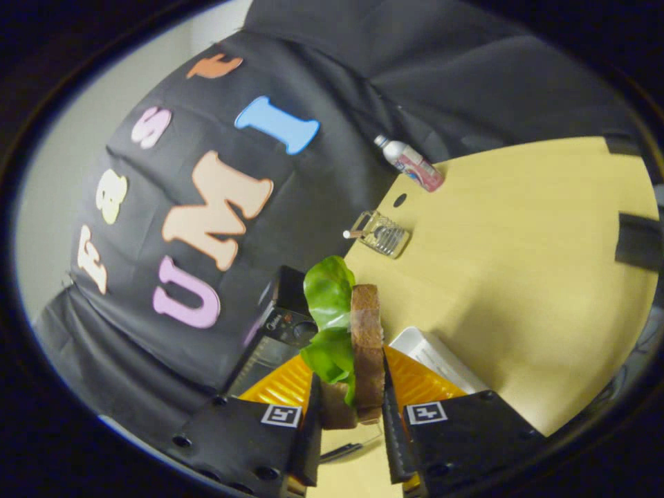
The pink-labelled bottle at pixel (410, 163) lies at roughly 431 millimeters from the camera.
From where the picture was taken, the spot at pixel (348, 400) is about 85 millimeters away.
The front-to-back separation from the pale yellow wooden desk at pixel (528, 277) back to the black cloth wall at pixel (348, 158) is 525 millimeters.
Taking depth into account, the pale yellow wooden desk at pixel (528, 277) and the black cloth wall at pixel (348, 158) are 675 millimeters apart.
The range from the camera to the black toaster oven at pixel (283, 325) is 270 millimeters.
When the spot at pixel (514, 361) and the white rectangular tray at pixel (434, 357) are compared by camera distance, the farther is the white rectangular tray at pixel (434, 357).
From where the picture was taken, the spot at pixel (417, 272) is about 391 millimeters away.
